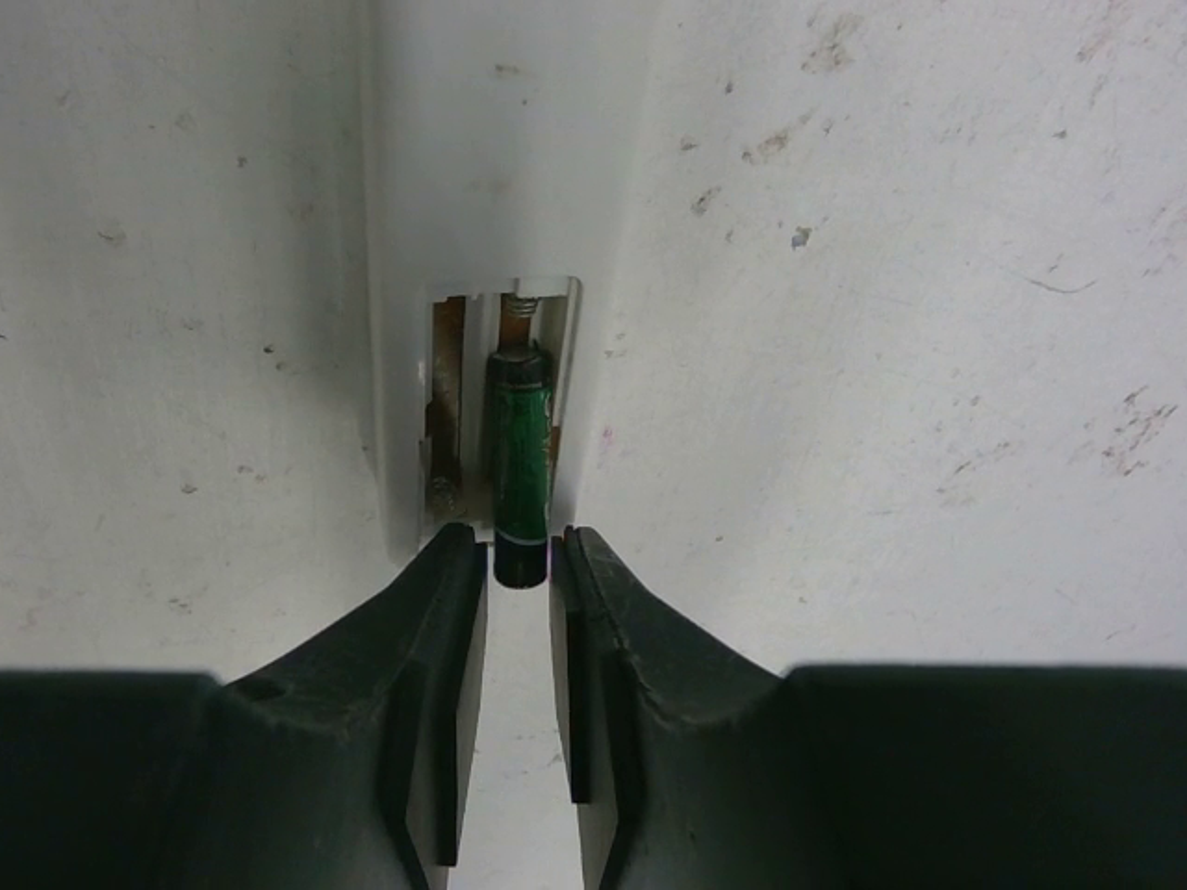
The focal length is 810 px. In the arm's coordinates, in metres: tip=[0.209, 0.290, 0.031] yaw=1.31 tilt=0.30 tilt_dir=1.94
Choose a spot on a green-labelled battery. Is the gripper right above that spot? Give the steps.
Green-labelled battery: pixel (518, 366)
Where the gripper would land: (515, 542)
Error right in the image ≈ 0.001 m
Error up in the image ≈ 0.040 m
Image right, in the arm's axes = (cos(yaw), sin(yaw)) = (cos(1.31), sin(1.31)) = (0.258, 0.966)
Image up, in the arm's axes = (-sin(yaw), cos(yaw)) = (-0.966, 0.258)
Move = error right * image right + error up * image up = 0.001 * (0.258, 0.966) + 0.040 * (-0.966, 0.258) = (-0.038, 0.011) m
Goal = tip + move = (0.209, 0.290) + (-0.038, 0.011) = (0.171, 0.301) m
Length of the move = sqrt((-0.038)^2 + 0.011^2) = 0.040 m
Lined up (within 0.02 m)? 0.040 >= 0.02, so no
